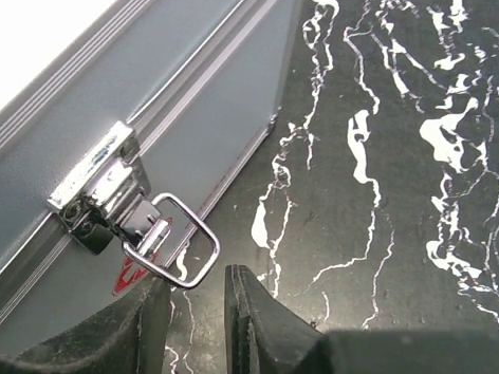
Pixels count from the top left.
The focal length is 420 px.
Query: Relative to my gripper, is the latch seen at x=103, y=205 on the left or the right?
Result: Left.
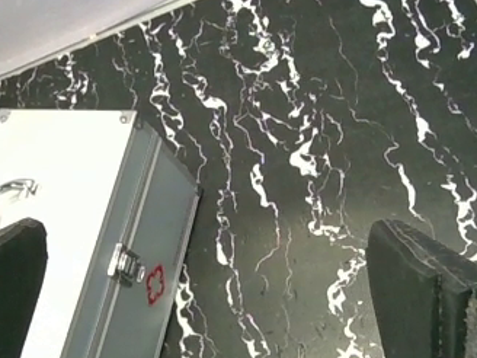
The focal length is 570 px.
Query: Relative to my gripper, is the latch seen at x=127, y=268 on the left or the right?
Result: Left.
